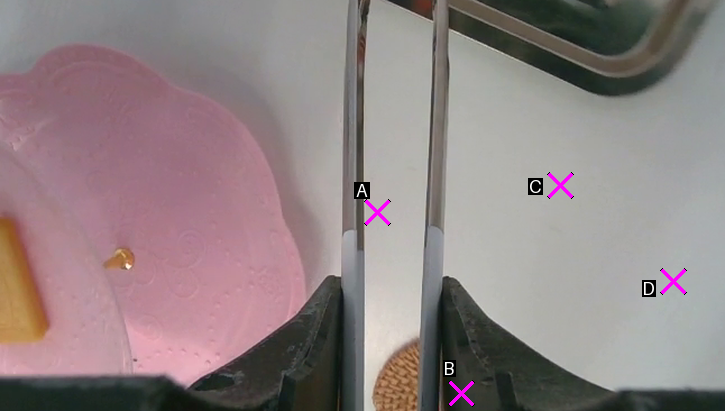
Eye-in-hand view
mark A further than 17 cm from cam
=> yep
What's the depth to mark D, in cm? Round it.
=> about 26 cm
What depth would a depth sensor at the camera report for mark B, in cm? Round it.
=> about 8 cm
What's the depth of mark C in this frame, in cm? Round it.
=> about 27 cm
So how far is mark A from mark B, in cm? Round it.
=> about 21 cm
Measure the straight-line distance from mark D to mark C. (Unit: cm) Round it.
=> about 9 cm
